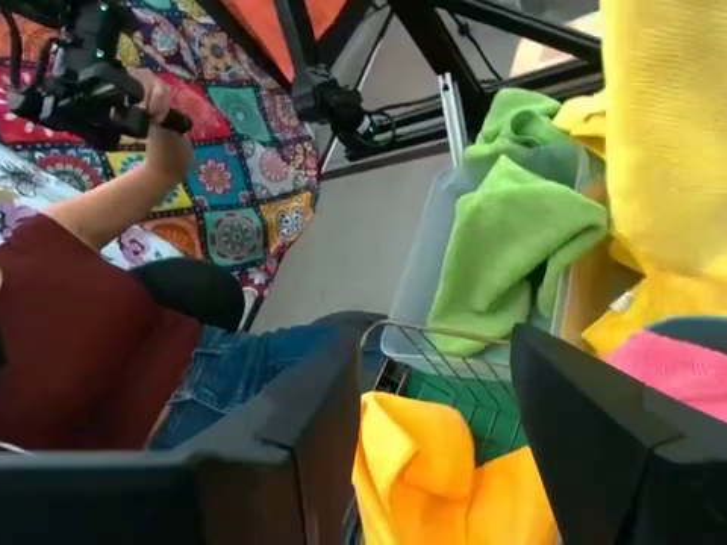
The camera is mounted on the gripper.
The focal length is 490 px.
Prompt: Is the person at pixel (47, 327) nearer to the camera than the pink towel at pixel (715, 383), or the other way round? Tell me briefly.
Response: The pink towel.

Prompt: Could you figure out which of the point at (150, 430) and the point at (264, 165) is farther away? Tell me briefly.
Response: The point at (264, 165), it's more distant.

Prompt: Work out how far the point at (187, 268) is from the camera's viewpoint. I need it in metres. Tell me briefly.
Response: Roughly 0.87 meters.

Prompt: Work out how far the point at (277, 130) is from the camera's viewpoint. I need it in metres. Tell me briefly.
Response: Around 2.88 meters.

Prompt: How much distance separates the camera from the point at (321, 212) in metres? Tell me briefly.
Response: Looks like 2.61 meters.

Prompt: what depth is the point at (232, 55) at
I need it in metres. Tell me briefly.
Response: 2.77 meters.

